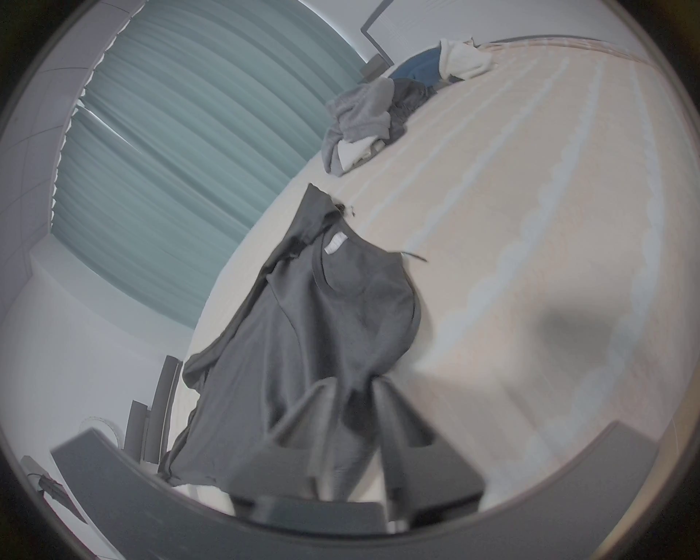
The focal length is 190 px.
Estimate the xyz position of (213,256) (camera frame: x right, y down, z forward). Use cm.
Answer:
(-131.7, -23.4, 157.6)

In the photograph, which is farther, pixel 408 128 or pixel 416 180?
pixel 408 128

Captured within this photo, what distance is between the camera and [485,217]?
11.3 centimetres

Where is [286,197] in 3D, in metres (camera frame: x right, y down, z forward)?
(-0.286, -0.378, 0.792)

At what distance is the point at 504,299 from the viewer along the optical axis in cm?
8.3

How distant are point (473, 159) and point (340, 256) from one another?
6.75 inches

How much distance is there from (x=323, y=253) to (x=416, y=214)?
0.389 feet

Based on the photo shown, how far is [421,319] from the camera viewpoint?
0.370 ft

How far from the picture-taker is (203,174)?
1.14m

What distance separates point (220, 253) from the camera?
1582 mm

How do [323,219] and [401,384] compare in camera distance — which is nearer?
[401,384]

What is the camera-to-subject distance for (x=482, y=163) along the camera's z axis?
135mm

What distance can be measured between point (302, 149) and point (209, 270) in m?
1.45

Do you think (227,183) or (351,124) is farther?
(227,183)

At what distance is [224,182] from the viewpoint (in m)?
1.24

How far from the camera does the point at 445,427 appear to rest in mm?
72

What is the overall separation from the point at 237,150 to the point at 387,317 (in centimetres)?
168.2

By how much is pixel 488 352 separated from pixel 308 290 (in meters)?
0.17

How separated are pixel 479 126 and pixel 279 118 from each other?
5.014ft

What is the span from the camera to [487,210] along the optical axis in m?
0.11

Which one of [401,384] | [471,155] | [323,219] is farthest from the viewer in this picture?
[323,219]

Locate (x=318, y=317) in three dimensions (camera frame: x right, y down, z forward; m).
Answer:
(-0.029, 0.035, 0.177)

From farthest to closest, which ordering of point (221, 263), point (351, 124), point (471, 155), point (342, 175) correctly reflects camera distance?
point (221, 263) > point (342, 175) > point (351, 124) > point (471, 155)
